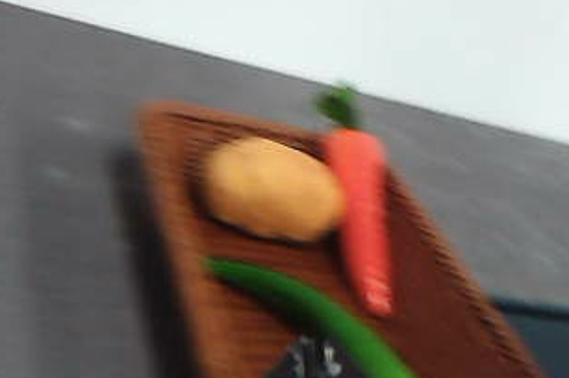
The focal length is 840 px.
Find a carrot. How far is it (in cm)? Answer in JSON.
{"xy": [353, 152], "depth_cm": 57.7}
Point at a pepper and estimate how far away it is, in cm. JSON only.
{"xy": [308, 308], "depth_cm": 46.7}
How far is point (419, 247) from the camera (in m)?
0.55
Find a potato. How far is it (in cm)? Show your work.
Position in the image: (267, 188)
Edge pixels: (204, 168), (341, 214)
Apparent size = sqrt((341 - 204)^2 + (214 - 168)^2) = 145 px
Real size ≈ 9.4 cm
Distance from the camera = focal length * real size / apparent size = 840 * 9.4 / 145 = 54.5 cm
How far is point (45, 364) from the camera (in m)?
0.40
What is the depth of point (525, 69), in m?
0.97
